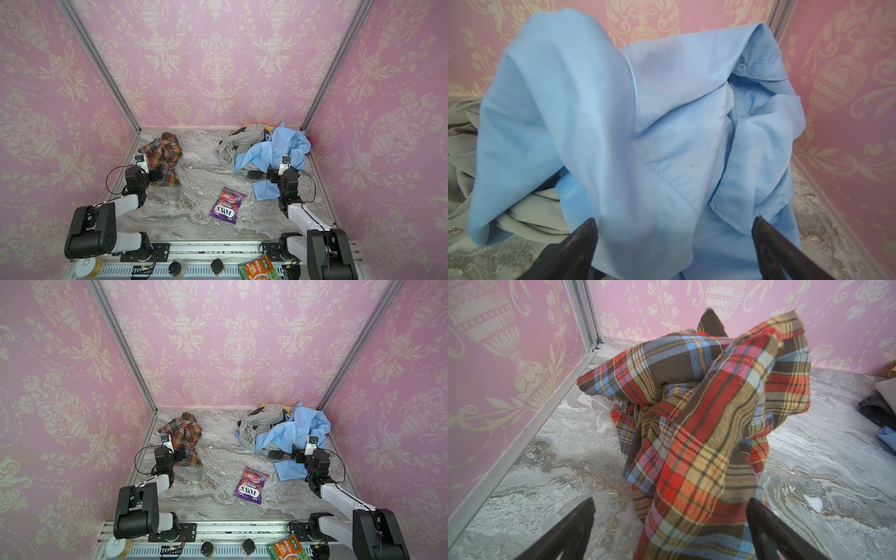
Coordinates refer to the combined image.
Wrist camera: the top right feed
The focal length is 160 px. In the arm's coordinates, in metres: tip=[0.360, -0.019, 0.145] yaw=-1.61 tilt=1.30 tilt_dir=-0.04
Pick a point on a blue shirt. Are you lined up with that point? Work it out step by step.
Blue shirt: at (666, 109)
Spot straight below the gripper: (671, 245)
Gap right in the picture ≈ -0.004 m
Gap up in the picture ≈ 0.080 m
Picture right, in the arm's axes = (cos(yaw), sin(yaw)) = (cos(-1.61), sin(-1.61)) = (-0.039, -0.999)
Picture up, in the arm's axes = (-sin(yaw), cos(yaw)) = (0.999, -0.039)
Move = gap right × picture right + gap up × picture up = -0.004 × (-0.039, -0.999) + 0.080 × (0.999, -0.039) = (0.080, 0.001) m
Goal = tip + move = (0.360, -0.019) + (0.080, 0.001) = (0.440, -0.018) m
Distance to move = √(0.080² + 0.001²) = 0.080 m
Lined up (within 0.02 m)? 0.080 ≥ 0.02, so no
